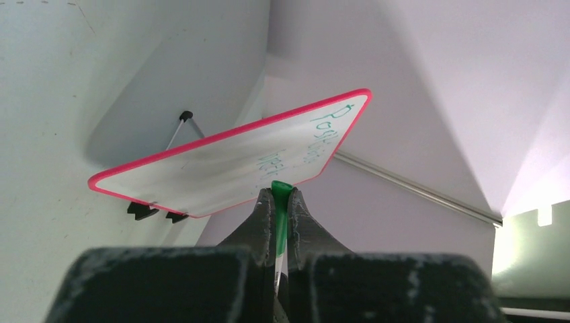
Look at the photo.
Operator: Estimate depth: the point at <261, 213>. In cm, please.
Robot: 10.8 cm.
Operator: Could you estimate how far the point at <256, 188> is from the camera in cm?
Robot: 58.0 cm.
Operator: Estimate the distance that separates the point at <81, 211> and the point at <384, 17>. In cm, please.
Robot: 59.7 cm.
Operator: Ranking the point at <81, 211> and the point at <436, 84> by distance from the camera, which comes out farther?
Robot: The point at <436, 84>.
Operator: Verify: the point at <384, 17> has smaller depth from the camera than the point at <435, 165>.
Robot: Yep.
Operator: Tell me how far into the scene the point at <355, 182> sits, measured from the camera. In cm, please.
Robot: 102.3 cm.
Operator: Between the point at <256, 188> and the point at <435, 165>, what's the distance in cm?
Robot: 60.9 cm.
